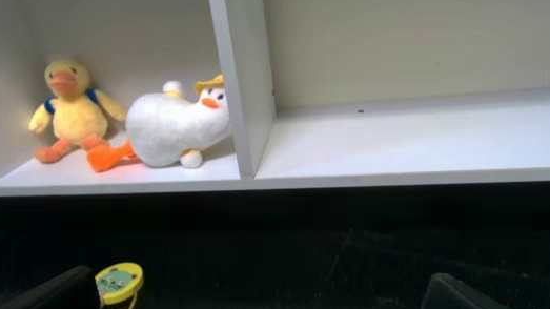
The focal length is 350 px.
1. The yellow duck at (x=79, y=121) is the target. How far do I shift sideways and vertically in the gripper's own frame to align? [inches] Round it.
9 in to the left and 3 in down
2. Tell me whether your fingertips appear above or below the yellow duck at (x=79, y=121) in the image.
Below
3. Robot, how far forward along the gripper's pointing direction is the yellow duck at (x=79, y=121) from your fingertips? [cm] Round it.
About 32 cm
